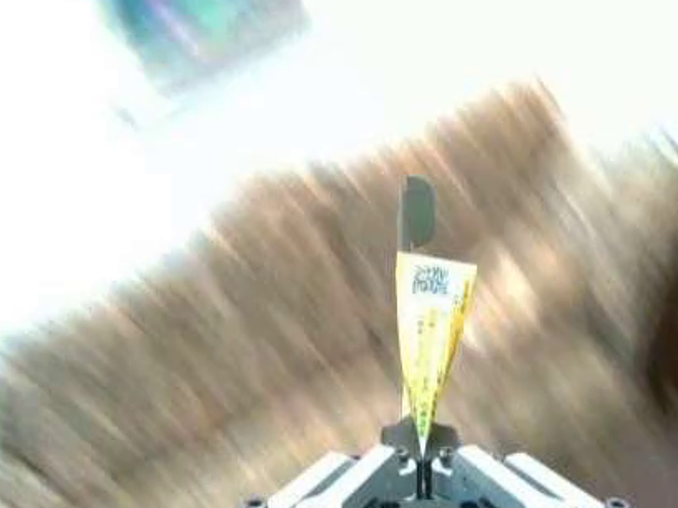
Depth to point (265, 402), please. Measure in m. 1.22 m
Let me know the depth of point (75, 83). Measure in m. 1.41 m
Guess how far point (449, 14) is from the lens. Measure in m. 1.44 m
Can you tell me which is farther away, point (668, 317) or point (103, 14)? Point (103, 14)
